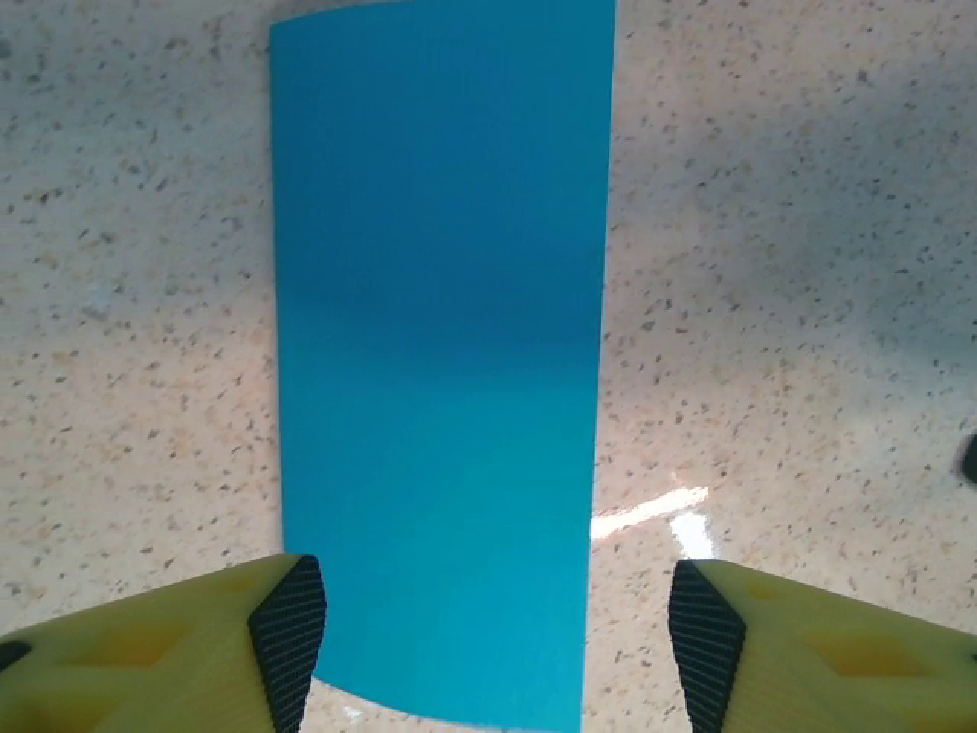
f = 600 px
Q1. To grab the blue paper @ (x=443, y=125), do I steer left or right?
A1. left

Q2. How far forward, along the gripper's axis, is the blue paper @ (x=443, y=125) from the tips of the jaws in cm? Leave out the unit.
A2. 12.0

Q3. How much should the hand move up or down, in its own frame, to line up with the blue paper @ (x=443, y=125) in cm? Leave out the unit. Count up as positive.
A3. +5.6

